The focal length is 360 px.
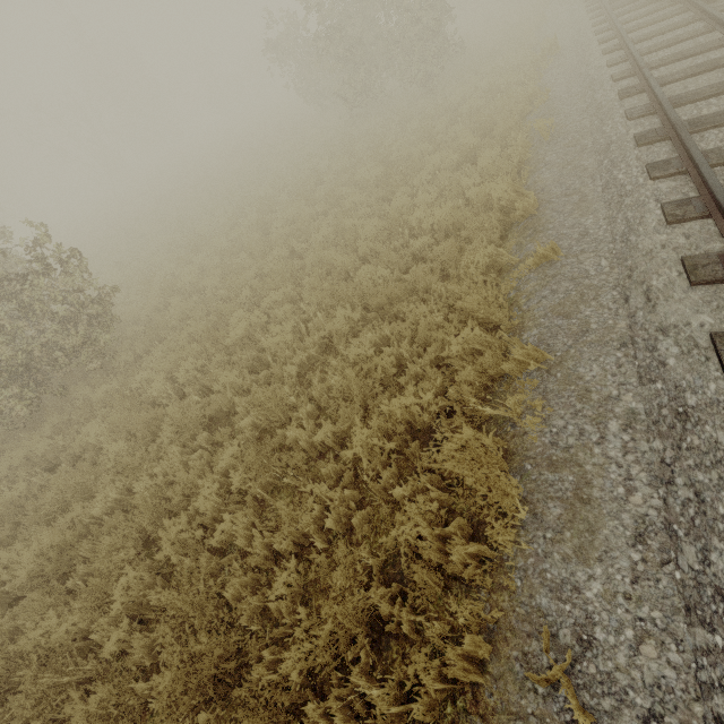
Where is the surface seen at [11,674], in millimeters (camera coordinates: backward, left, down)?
(-4203, 4065, 3632)

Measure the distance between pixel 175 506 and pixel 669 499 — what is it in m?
5.67

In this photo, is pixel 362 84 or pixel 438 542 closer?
pixel 438 542

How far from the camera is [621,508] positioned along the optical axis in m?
2.88

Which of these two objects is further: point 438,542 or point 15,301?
point 15,301

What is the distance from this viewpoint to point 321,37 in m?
15.3

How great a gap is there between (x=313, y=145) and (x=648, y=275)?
702 inches

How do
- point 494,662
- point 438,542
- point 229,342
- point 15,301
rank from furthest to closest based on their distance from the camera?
1. point 15,301
2. point 229,342
3. point 438,542
4. point 494,662

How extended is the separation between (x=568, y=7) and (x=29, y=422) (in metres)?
24.9

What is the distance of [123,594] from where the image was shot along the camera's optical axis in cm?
423

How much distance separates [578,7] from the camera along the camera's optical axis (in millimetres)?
14586

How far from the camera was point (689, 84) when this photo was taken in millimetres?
6789

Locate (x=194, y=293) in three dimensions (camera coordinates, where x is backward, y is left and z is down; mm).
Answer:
(-10969, 5090, -2074)

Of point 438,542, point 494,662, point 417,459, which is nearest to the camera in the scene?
point 494,662

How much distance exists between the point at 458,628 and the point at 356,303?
508 cm

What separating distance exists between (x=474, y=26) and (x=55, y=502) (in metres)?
30.5

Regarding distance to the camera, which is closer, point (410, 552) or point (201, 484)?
point (410, 552)

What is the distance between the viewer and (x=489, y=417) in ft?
14.0

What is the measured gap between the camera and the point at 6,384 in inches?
311

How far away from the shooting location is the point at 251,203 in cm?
1510

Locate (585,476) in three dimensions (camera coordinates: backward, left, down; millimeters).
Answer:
(-3129, -1931, 992)

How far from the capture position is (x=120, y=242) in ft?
65.2
